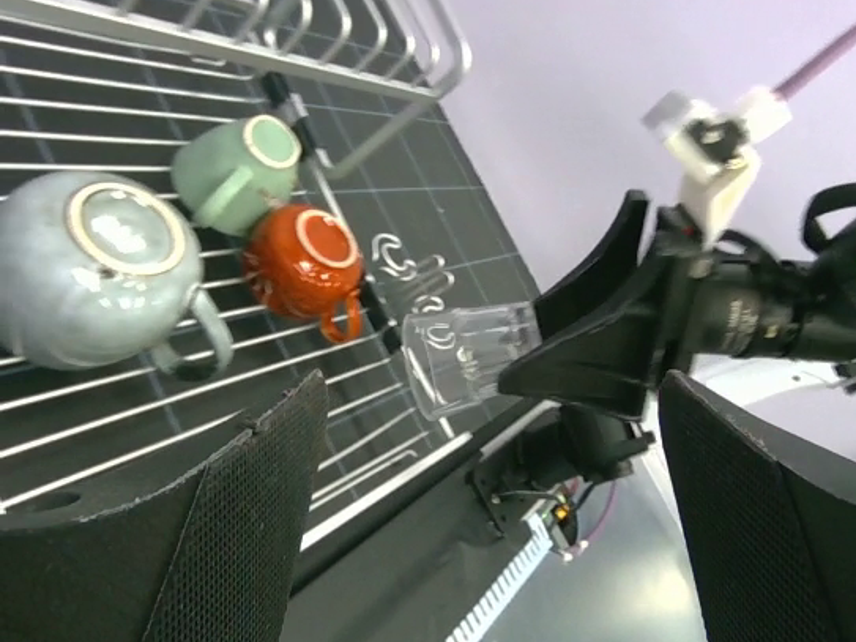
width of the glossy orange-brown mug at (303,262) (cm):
8.3
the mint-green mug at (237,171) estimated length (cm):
9.3
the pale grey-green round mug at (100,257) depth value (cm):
28.5
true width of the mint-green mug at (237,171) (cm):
6.6
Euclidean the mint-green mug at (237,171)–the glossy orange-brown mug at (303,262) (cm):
8.0
